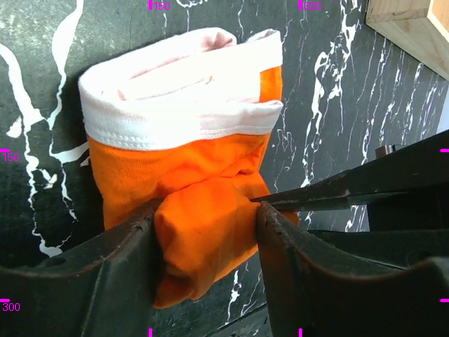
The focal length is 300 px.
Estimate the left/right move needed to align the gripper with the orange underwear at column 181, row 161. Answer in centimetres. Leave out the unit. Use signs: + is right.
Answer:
-1.1
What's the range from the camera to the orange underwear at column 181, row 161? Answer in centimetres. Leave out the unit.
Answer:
13.1
